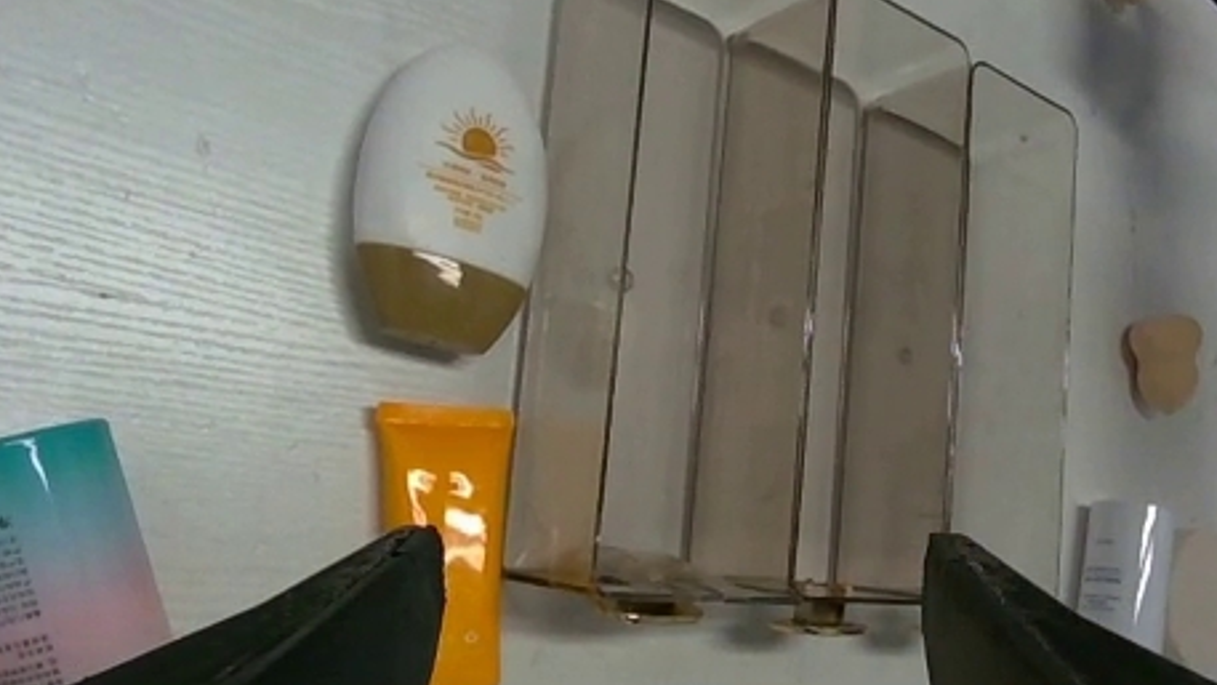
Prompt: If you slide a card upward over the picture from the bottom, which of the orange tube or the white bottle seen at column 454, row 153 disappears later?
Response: the white bottle

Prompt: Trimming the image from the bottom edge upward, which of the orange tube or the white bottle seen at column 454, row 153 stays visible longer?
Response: the white bottle

